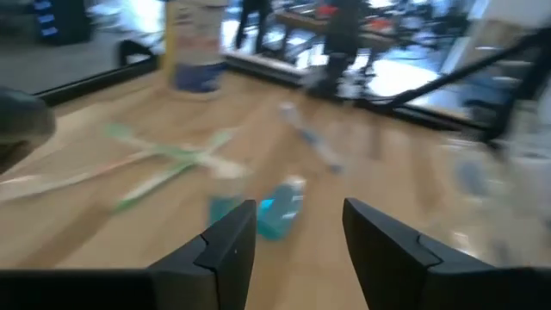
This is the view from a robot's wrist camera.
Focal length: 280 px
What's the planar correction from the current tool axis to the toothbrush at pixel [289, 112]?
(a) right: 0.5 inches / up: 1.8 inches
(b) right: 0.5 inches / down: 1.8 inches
(b)
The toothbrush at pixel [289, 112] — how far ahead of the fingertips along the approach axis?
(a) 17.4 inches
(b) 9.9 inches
(a)
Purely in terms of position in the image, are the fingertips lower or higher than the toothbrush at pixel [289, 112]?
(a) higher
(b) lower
(b)
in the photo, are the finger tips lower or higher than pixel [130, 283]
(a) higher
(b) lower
(a)
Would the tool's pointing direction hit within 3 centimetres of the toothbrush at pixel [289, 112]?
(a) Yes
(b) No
(b)
